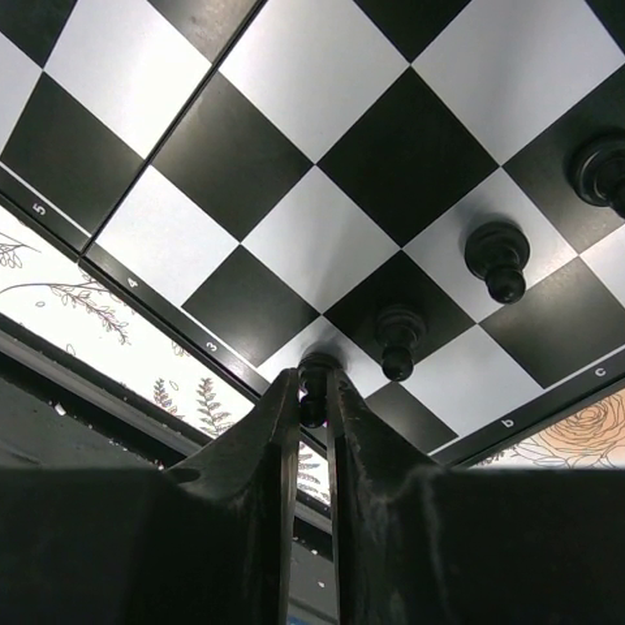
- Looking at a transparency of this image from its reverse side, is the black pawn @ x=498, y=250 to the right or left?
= left
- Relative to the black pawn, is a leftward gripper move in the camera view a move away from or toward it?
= away from
